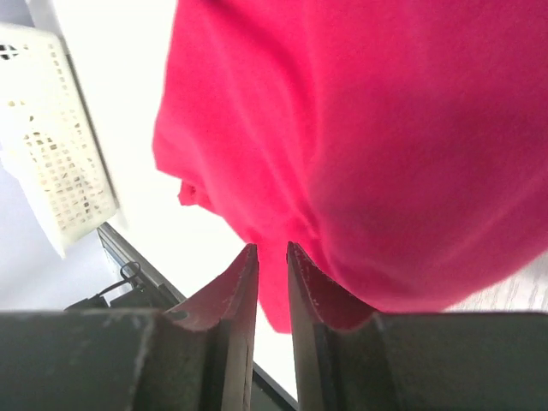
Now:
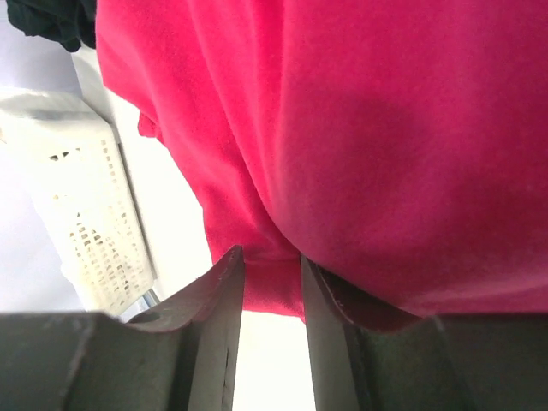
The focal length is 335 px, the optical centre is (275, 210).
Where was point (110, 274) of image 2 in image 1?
[67, 184]
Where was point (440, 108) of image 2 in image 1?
out of view
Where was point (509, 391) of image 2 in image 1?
on the gripper
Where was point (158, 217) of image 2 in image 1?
[102, 102]
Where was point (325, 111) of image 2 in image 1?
out of view
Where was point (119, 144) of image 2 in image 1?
[67, 55]
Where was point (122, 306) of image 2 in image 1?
[83, 225]
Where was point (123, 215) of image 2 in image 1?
[77, 125]
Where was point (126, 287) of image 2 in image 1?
[85, 204]
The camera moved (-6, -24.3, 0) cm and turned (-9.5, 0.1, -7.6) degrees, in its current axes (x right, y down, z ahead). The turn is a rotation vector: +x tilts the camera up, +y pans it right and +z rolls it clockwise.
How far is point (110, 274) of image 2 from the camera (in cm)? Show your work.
In image 1: (67, 184)
Lens distortion: small
With the camera's turn undone = (67, 184) rotated by (9.5, -0.1, 7.6) degrees = (68, 98)
Shift in y = 98 - 274 = -176 px
Pixels from centre = 98 - 210 = -112 px
Depth = (focal length × move down - pixels from centre × move ahead) / shift = (335 × (-24.3) - (-112) × 0) / (-176) = (-8140.5 - 0) / (-176) = -8140.5 / (-176) = 46.3 cm
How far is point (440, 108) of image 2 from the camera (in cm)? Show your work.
In image 1: out of view, so can't triangulate
Depth by eye ≈ 7.5 cm
